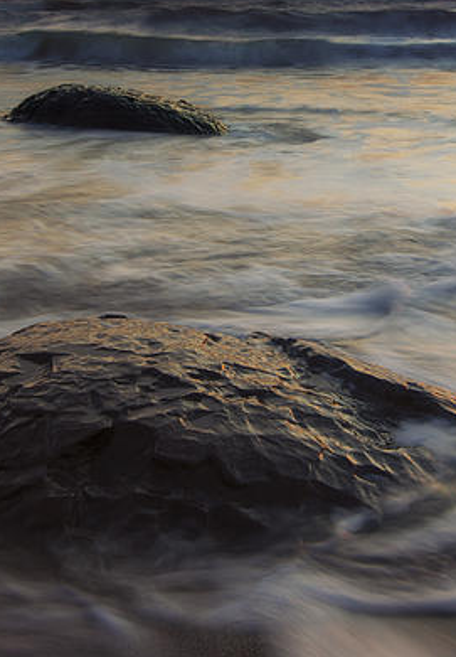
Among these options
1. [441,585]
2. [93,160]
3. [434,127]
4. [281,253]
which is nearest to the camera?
[441,585]

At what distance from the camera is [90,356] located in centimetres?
222

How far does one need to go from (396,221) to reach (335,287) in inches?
51.8

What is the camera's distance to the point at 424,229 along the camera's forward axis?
182 inches

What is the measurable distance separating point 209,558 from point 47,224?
11.0 ft

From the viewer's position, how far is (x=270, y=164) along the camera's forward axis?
259 inches

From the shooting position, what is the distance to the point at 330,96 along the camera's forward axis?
37.5 feet

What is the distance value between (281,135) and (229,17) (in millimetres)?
15560

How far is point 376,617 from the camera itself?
63.9 inches

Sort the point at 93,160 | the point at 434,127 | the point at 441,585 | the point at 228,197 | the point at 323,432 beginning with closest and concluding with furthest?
the point at 441,585
the point at 323,432
the point at 228,197
the point at 93,160
the point at 434,127

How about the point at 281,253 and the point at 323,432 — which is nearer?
the point at 323,432

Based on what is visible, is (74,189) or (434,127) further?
(434,127)

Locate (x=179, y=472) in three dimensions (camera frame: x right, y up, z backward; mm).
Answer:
(-100, -298, -1871)

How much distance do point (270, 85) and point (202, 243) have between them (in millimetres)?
9228

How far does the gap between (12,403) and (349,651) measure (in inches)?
37.6

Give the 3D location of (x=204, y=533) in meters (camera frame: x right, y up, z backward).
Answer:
(-0.04, -0.40, -1.79)

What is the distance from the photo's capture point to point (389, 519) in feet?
6.14

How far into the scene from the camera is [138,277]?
3.86 meters

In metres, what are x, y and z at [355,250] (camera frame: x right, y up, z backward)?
(0.62, 0.38, -4.25)

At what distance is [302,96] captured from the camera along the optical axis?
11.4 metres

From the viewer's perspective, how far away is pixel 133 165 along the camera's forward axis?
636 cm

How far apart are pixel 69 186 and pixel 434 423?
4017 millimetres

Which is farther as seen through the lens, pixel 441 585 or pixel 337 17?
pixel 337 17
